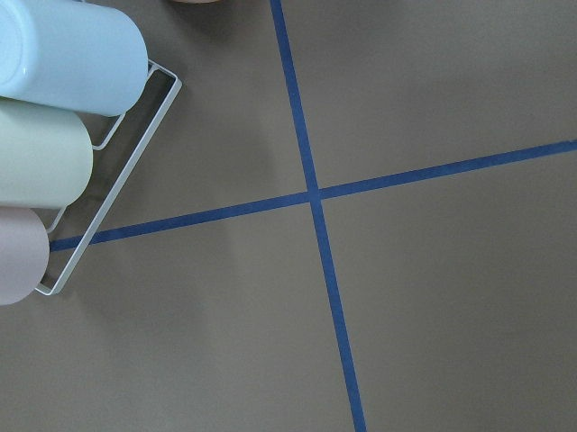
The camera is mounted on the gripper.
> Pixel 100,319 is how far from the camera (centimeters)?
37.7 centimetres from the camera.
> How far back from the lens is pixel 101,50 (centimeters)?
The camera is 26.3 centimetres from pixel 101,50.
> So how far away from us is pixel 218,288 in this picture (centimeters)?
Estimated at 37.5 centimetres.
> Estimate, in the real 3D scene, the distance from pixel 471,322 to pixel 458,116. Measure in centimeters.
Just about 18.4 centimetres.
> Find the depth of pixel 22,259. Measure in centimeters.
I'd say 27.3 centimetres.
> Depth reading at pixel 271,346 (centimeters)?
Roughly 37.2 centimetres.
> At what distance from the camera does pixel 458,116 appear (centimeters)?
Around 37.6 centimetres.
